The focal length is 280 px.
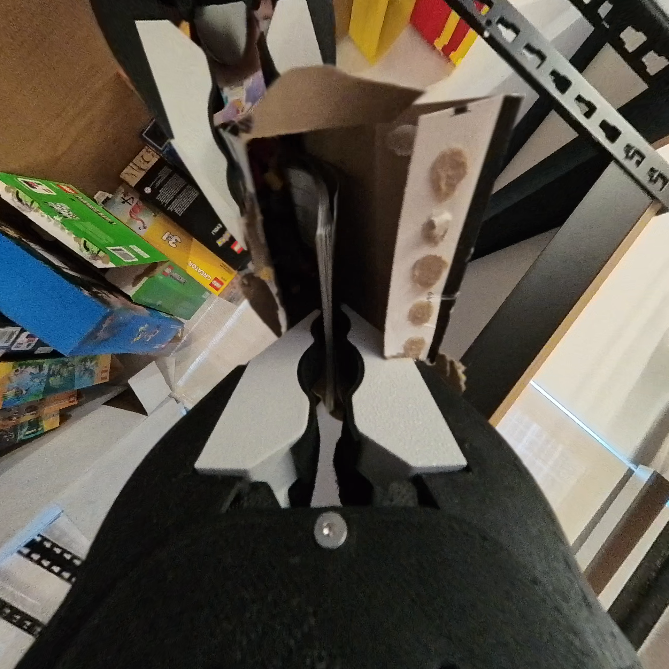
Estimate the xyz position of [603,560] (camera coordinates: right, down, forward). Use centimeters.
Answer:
(83.0, 69.8, 86.7)

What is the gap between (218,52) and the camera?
15.0cm

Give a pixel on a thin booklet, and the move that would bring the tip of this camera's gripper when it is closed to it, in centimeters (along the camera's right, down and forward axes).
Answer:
[325, 253], offset (-0.1, -1.2, -6.4)

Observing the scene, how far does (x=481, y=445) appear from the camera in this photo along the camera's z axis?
0.226 ft

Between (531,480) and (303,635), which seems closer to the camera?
(303,635)

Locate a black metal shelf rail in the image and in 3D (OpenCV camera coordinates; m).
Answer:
(564,83), at (0.196, -0.213, 0.238)

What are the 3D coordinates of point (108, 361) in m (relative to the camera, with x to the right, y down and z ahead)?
(-0.459, 0.055, 0.570)

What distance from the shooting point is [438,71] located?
85.2cm

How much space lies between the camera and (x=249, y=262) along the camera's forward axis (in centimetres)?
54.9

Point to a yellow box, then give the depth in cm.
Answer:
(181, 250), 53.0 cm

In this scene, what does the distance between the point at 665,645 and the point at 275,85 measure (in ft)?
5.460

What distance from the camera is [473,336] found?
30.3 cm

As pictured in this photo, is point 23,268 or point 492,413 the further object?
point 23,268

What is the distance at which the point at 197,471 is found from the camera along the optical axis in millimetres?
64

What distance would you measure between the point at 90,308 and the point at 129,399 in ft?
1.350

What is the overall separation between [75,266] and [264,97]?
0.509 m

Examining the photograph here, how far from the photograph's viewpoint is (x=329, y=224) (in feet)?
0.285

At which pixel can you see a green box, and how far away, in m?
(76, 221), 0.384 m

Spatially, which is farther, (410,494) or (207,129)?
(207,129)

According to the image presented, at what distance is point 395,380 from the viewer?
0.089 m

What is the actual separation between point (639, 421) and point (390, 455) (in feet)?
4.490

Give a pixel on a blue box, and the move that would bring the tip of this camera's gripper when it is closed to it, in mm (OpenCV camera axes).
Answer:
[72, 307], offset (-326, -20, 198)
